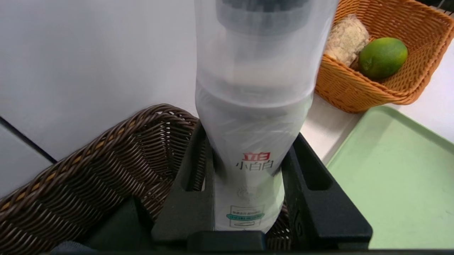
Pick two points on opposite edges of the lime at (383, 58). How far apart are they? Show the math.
Real size ≈ 6.6 cm
Endpoints: (368, 43), (396, 71)
Apparent size = √((396 - 368)² + (71 - 43)²) = 40 px
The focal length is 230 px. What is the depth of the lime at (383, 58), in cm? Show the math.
Distance = focal length × real size / apparent size = 230 × 6.6 / 40 = 38.0 cm
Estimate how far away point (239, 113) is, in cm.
10.0
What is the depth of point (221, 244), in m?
0.074
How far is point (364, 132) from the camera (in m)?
0.359
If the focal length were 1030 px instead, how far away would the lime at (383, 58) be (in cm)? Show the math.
Distance = focal length × real size / apparent size = 1030 × 6.6 / 40 = 169.9 cm
